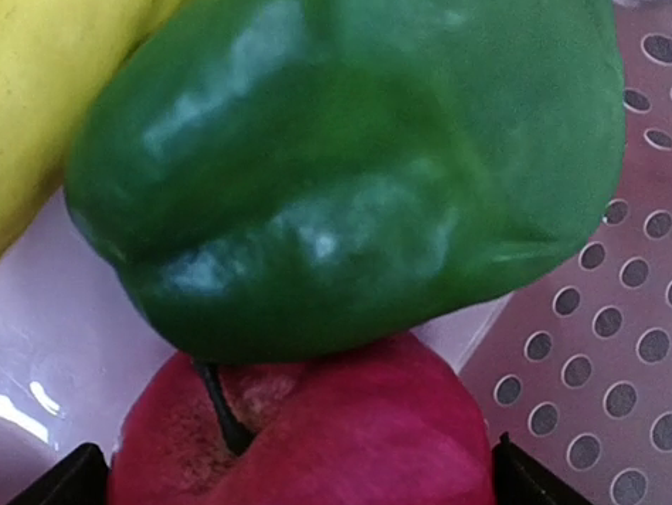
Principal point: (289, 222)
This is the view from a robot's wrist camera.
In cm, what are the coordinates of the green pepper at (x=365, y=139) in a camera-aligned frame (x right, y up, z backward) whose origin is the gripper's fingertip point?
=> (0.8, 6.5, 3.4)
